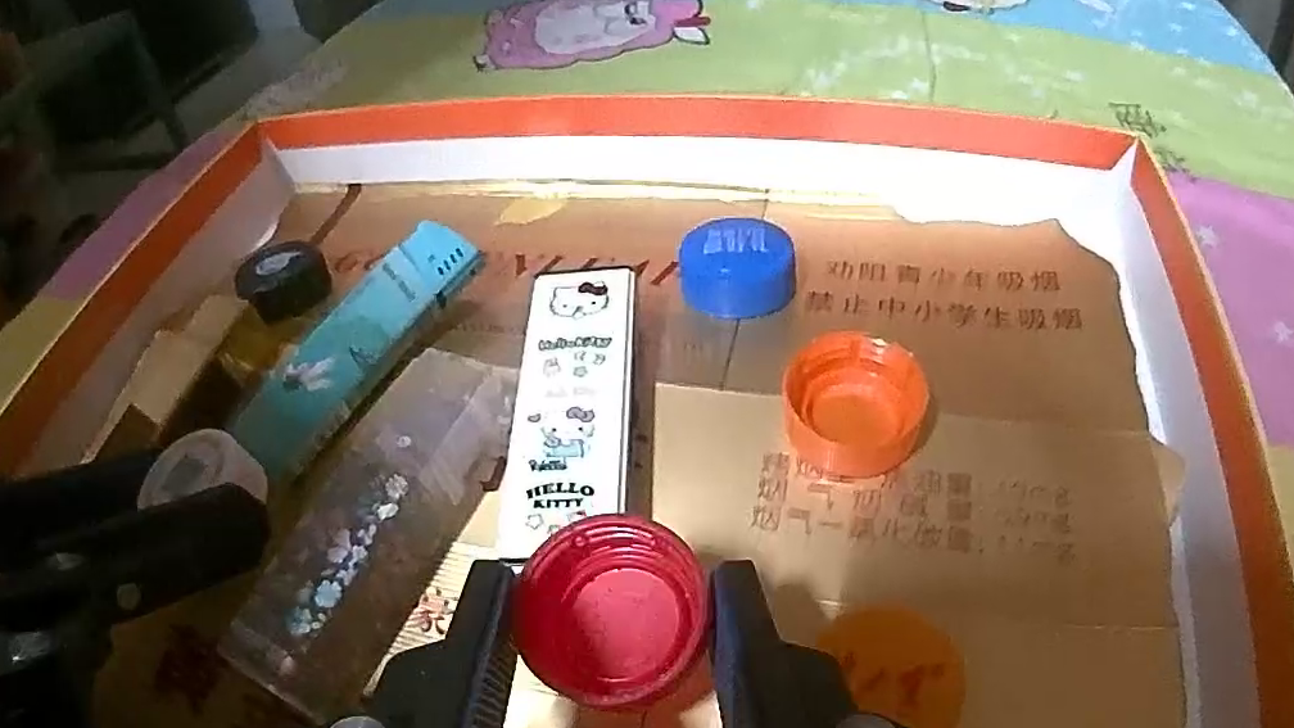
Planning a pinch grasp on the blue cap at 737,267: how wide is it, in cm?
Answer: Around 2.9 cm.
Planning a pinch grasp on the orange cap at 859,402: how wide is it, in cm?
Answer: Around 3.0 cm.
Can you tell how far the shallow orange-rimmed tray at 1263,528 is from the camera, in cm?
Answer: Around 10.6 cm.
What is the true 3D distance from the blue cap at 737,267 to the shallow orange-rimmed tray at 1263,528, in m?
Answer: Around 0.134 m.
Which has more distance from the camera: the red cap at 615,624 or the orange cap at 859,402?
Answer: The orange cap.
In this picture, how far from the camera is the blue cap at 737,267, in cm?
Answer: Around 19.1 cm.
